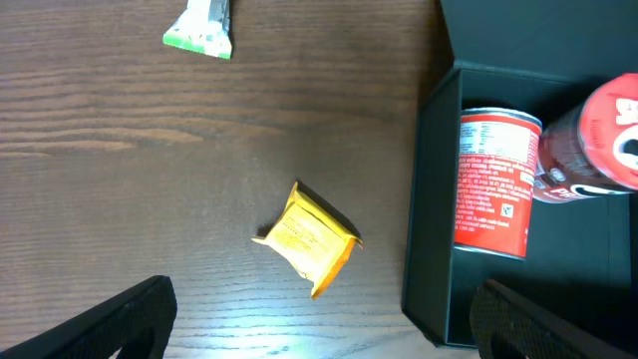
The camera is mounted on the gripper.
**Moving the center of a region of interest from the red can at <499, 130> over to the small yellow foil packet at <306, 237>, is the horizontal move to the right or left?**
left

**Would nudging the small yellow foil packet at <306, 237> rightward in the camera's view give it more room from the red can at <499, 130>?**
no

**Treated as a south-up map, would the small yellow foil packet at <306, 237> lie to the north of the red can at <499, 130>?**
yes

